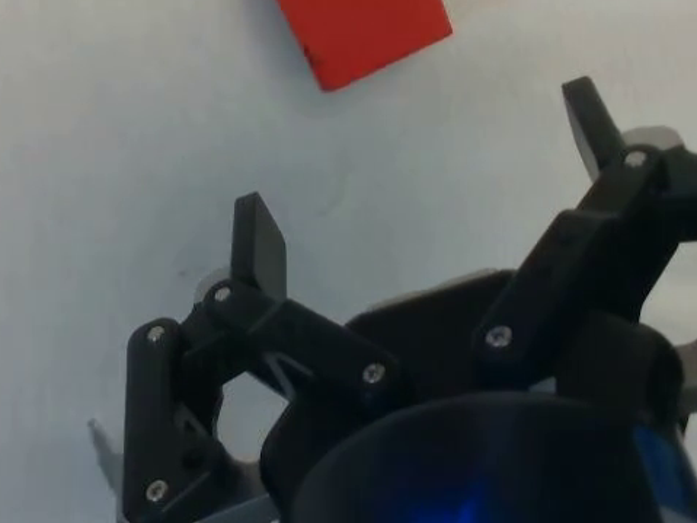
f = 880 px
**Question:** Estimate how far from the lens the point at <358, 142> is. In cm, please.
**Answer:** 37.5cm

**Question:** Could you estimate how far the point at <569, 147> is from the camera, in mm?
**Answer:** 394mm

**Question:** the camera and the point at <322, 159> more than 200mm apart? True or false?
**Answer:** True

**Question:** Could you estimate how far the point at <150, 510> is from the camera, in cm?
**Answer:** 14.4cm

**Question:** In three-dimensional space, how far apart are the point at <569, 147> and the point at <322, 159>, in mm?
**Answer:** 109mm

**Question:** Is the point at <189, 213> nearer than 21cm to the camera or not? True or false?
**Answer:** False

